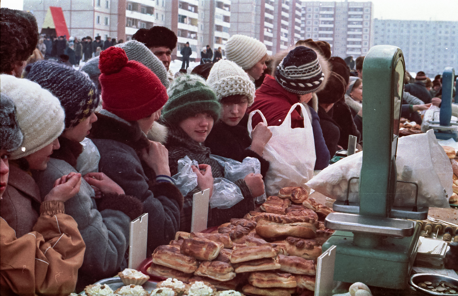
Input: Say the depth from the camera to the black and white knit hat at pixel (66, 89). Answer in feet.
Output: Around 6.3 feet.
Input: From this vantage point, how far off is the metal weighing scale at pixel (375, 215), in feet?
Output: Around 6.5 feet.
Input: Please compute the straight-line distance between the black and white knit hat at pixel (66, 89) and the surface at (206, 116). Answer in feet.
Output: Around 2.6 feet.
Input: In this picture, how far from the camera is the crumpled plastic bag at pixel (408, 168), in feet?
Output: Around 7.1 feet.
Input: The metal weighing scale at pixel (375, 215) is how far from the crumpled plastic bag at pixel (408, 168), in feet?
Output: Around 0.9 feet.
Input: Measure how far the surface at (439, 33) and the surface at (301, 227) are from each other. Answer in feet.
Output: Around 3.5 feet.
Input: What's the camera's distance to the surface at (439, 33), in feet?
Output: Around 9.0 feet.
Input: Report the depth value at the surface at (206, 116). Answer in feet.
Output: Around 8.7 feet.
